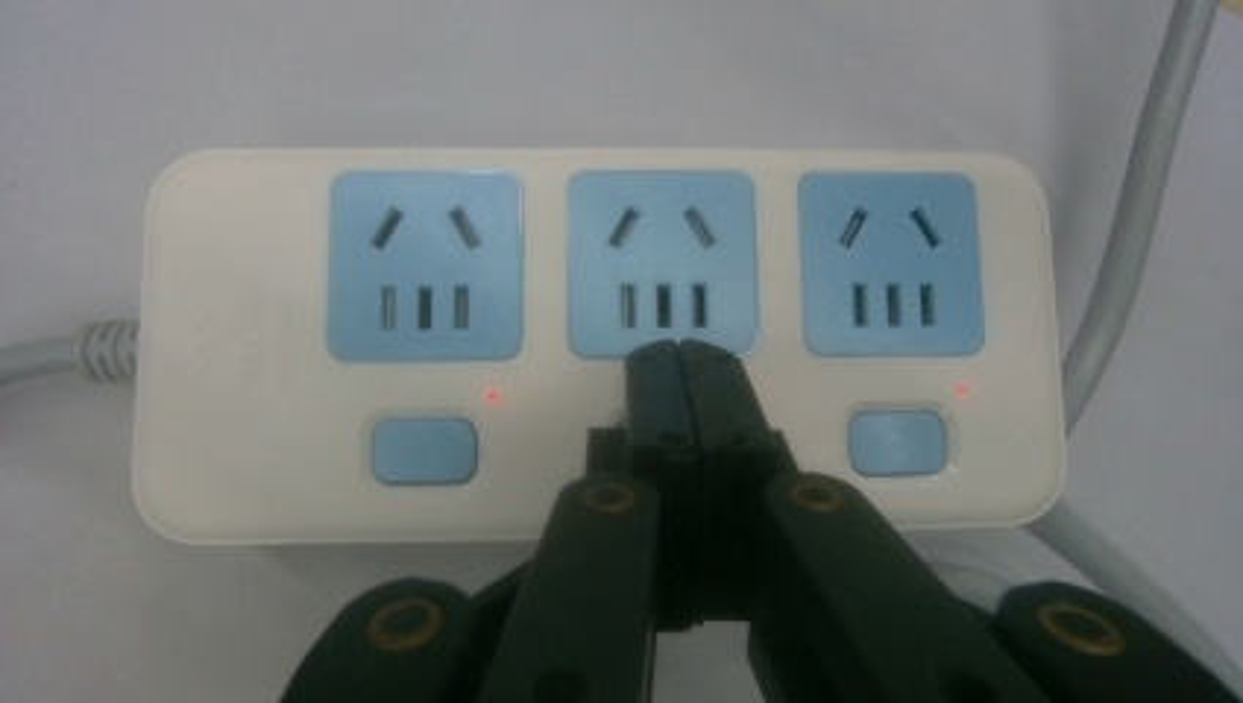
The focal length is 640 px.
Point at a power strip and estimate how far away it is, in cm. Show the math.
Pixel: (403, 300)
Endpoints: (142, 345), (1056, 345)
Apparent span = 1056 - 142 = 914 px
Real span ≈ 16.3 cm
Depth = focal length * real span / apparent span = 640 * 16.3 / 914 = 11.4 cm
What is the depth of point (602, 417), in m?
0.111
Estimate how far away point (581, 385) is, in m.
0.112
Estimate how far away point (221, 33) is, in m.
0.146
